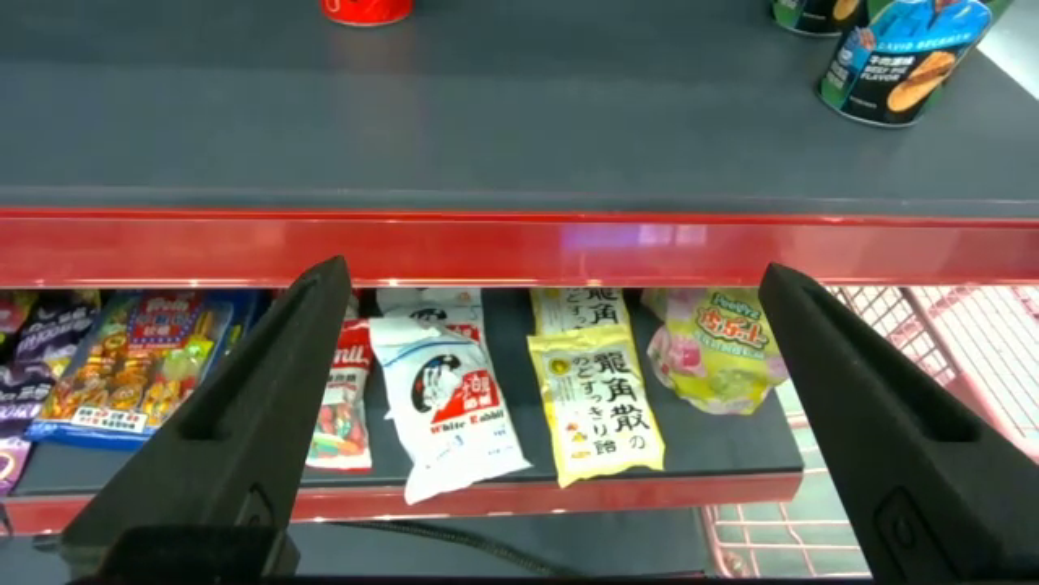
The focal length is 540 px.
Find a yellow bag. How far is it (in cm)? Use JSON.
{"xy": [607, 441], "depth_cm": 59.1}
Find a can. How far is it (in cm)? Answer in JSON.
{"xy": [906, 41], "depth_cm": 29.1}
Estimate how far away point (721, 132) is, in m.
0.292
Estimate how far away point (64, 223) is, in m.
0.245
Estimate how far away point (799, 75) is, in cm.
34.1
